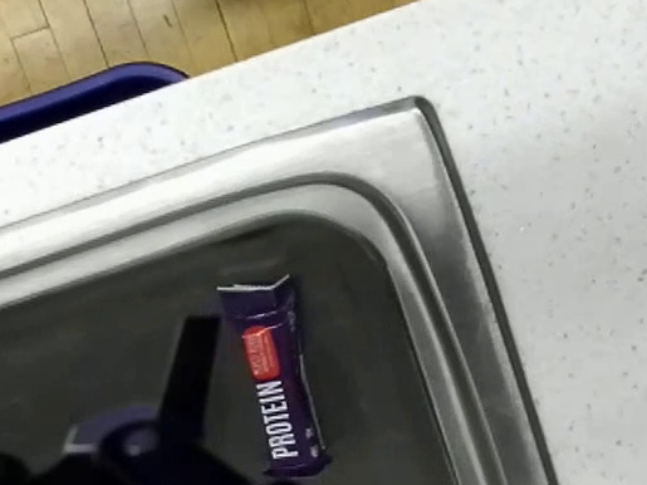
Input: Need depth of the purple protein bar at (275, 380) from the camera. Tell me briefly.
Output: Depth: 60.2 cm.
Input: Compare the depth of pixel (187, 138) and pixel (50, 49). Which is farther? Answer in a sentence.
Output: Pixel (50, 49) lies farther out.
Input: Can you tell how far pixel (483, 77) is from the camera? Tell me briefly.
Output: 45.2 cm from the camera.
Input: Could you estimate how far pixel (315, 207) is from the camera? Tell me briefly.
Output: 46.9 cm or so.
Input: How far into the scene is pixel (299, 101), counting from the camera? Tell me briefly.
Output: About 45.3 cm.
